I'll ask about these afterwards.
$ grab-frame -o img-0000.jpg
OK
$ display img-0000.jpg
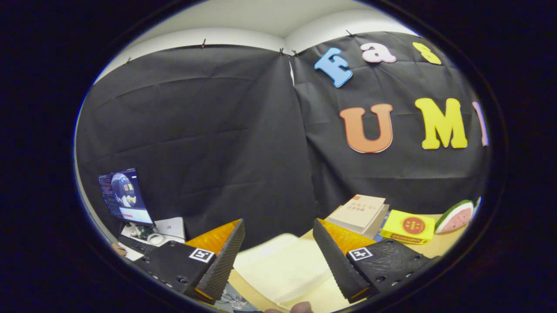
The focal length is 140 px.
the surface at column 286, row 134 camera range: 925 millimetres
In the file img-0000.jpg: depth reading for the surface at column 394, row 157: 593 millimetres
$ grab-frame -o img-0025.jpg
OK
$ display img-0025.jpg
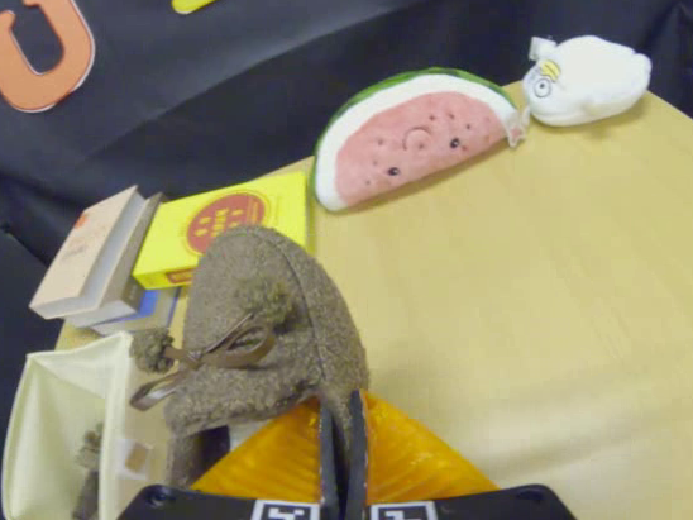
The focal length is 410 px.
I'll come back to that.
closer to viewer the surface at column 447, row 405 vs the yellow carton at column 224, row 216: the surface at column 447, row 405
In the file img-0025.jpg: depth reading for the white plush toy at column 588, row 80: 420 millimetres
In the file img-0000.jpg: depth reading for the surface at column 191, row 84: 610 millimetres
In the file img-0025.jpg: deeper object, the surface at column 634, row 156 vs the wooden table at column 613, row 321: the surface at column 634, row 156
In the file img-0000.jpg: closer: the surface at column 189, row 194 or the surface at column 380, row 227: the surface at column 380, row 227
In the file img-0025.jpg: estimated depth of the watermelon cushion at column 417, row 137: 489 millimetres
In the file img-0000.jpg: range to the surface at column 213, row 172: 737 millimetres
